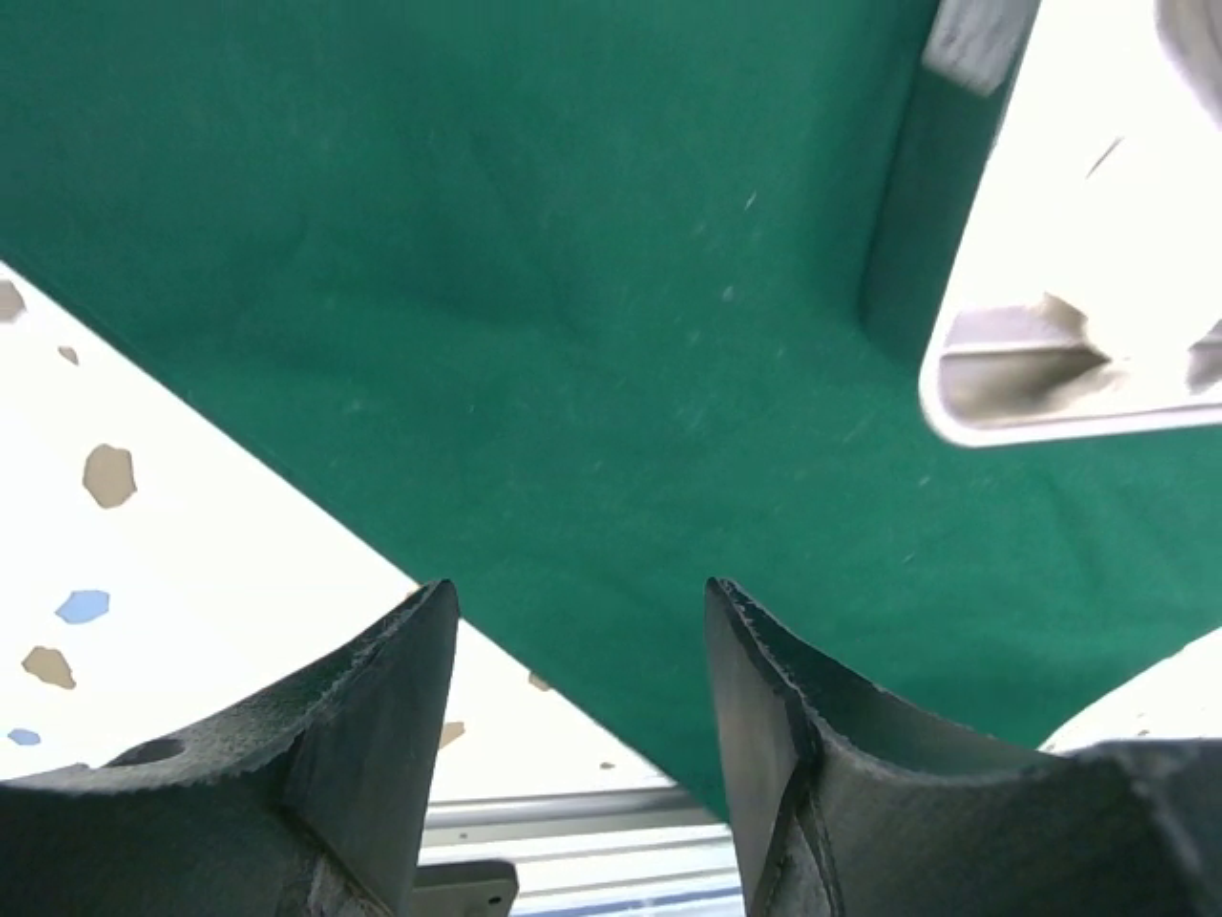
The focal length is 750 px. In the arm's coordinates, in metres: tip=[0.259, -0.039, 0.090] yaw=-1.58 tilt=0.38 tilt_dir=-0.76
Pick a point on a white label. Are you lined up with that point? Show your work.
White label: at (978, 37)
Going straight down, the gripper lands at: (520, 408)
Gap right in the image ≈ 0.108 m
Gap up in the image ≈ 0.093 m
Image right, in the arm's axes = (cos(yaw), sin(yaw)) = (cos(-1.58), sin(-1.58)) = (-0.009, -1.000)
Image up, in the arm's axes = (-sin(yaw), cos(yaw)) = (1.000, -0.009)
Move = gap right * image right + gap up * image up = 0.108 * (-0.009, -1.000) + 0.093 * (1.000, -0.009) = (0.092, -0.109) m
Goal = tip + move = (0.259, -0.039) + (0.092, -0.109) = (0.351, -0.148) m
Distance to move = sqrt(0.092^2 + (-0.109)^2) = 0.143 m
Lined up (within 0.02 m)? 0.143 >= 0.02, so no
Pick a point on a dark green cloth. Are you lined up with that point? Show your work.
Dark green cloth: at (506, 268)
Going straight down, the gripper lands at: (520, 408)
Gap right in the image ≈ -0.001 m
Gap up in the image ≈ 0.041 m
Image right, in the arm's axes = (cos(yaw), sin(yaw)) = (cos(-1.58), sin(-1.58)) = (-0.009, -1.000)
Image up, in the arm's axes = (-sin(yaw), cos(yaw)) = (1.000, -0.009)
Move = gap right * image right + gap up * image up = -0.001 * (-0.009, -1.000) + 0.041 * (1.000, -0.009) = (0.041, 0.001) m
Goal = tip + move = (0.259, -0.039) + (0.041, 0.001) = (0.300, -0.038) m
Distance to move = sqrt(0.041^2 + 0.001^2) = 0.041 m
Lined up (within 0.02 m)? 0.041 >= 0.02, so no
